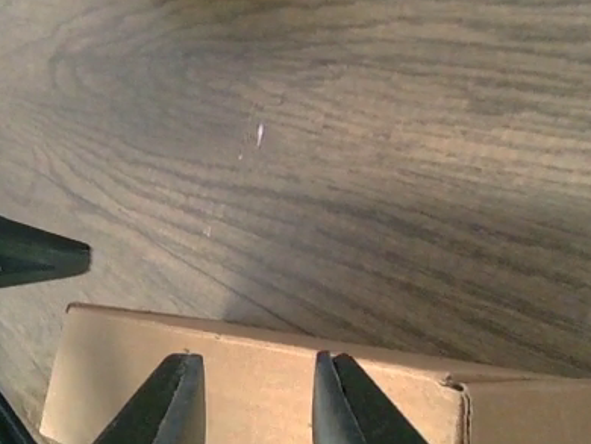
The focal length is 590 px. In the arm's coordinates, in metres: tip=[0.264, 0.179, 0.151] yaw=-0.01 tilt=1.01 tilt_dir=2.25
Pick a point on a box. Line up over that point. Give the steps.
Box: at (526, 435)
Going straight down, the gripper lands at: (430, 376)
Gap right in the picture ≈ 0.007 m
Gap up in the picture ≈ -0.014 m
Picture right, in the arm's axes = (cos(yaw), sin(yaw)) = (cos(-0.01), sin(-0.01)) = (1.000, -0.010)
Picture up, in the arm's axes = (-sin(yaw), cos(yaw)) = (0.010, 1.000)
Move = gap right * picture right + gap up * picture up = 0.007 * (1.000, -0.010) + (-0.014) * (0.010, 1.000) = (0.007, -0.014) m
Goal = tip + move = (0.264, 0.179) + (0.007, -0.014) = (0.271, 0.165) m
Length of the move = sqrt(0.007^2 + (-0.014)^2) = 0.016 m
Lined up before moving (within 0.02 m)? 0.016 < 0.02, so yes
